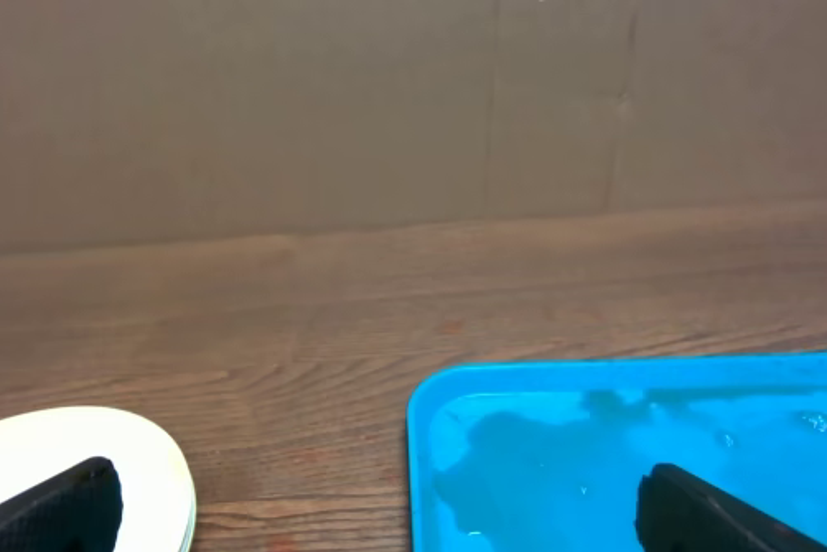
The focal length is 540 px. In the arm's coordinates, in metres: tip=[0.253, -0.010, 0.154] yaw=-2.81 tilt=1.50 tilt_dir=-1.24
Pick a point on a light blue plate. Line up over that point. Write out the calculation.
Light blue plate: at (541, 435)
Spot straight below the gripper: below the image
Offset right in the image ≈ 0.091 m
Offset up in the image ≈ 0.173 m
Image right, in the arm's axes = (cos(yaw), sin(yaw)) = (cos(-2.81), sin(-2.81)) = (-0.946, -0.326)
Image up, in the arm's axes = (-sin(yaw), cos(yaw)) = (0.326, -0.946)
Move = offset right · image right + offset up · image up = 0.091 · (-0.946, -0.326) + 0.173 · (0.326, -0.946) = (-0.030, -0.193) m
Goal = tip + move = (0.253, -0.010) + (-0.030, -0.193) = (0.223, -0.203) m
Length of the move = √((-0.030)² + (-0.193)²) = 0.195 m
Lined up before moving (within 0.02 m)? 0.195 ≥ 0.02, so no
